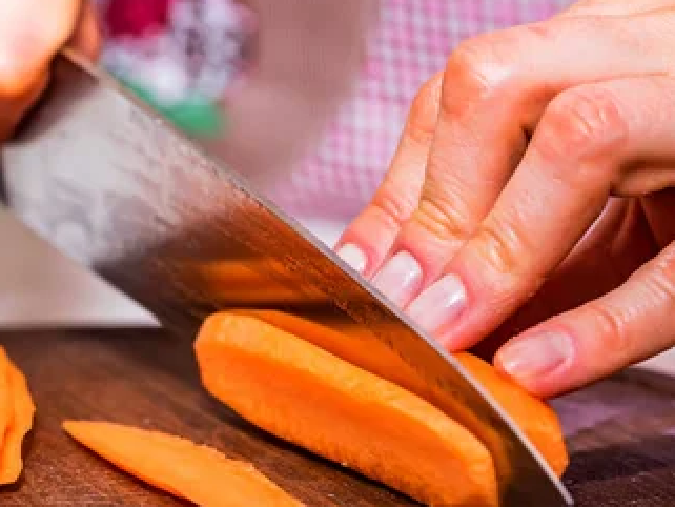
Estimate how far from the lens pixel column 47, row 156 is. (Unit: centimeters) 73.0
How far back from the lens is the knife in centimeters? 65.1
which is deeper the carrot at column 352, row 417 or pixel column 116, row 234 pixel column 116, row 234
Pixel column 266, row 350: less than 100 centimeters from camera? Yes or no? yes
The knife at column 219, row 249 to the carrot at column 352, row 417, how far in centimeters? 7.4
